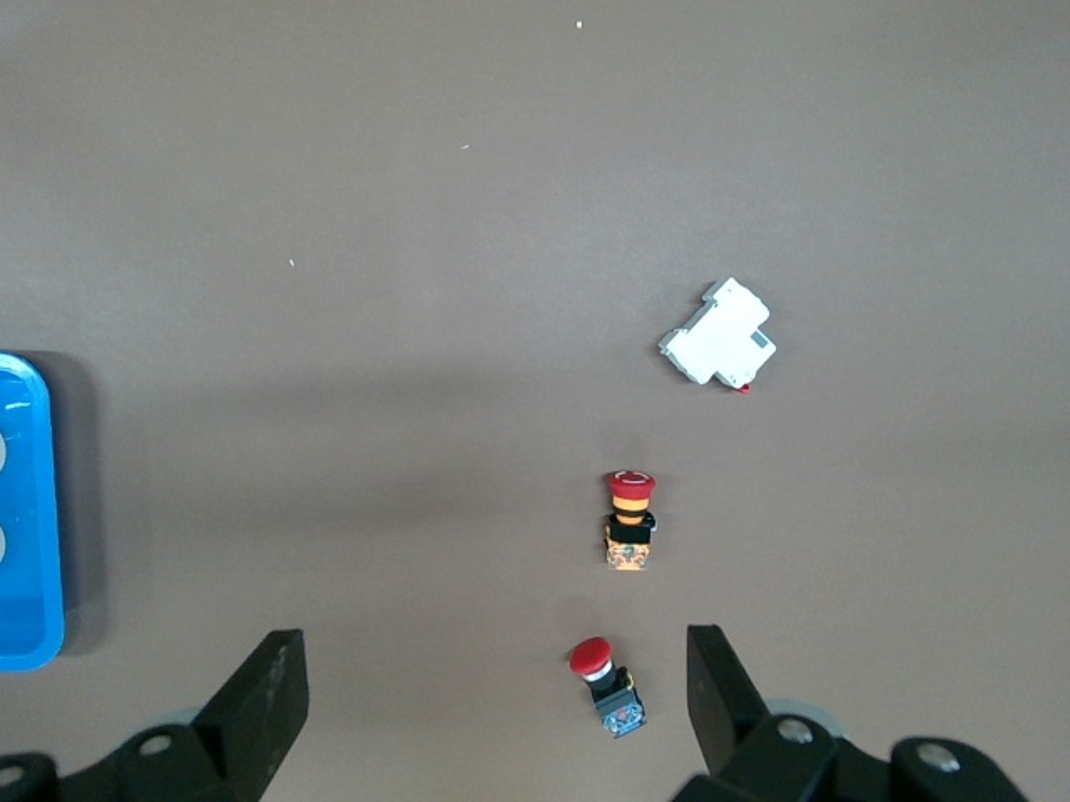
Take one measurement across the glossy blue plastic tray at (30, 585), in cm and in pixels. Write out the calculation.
Physical span: about 24.9 cm
Opposite edges: (31, 368), (31, 669)
Apparent span = 669 - 368 = 301 px
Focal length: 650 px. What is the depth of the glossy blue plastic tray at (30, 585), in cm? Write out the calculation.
Depth = focal length * physical span / apparent span = 650 * 24.9 / 301 = 53.8 cm
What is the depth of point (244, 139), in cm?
50.8
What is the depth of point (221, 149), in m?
0.508
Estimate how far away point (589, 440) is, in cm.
54.3
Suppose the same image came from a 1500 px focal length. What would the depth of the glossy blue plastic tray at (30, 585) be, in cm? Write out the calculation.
Depth = focal length * physical span / apparent span = 1500 * 24.9 / 301 = 124.1 cm
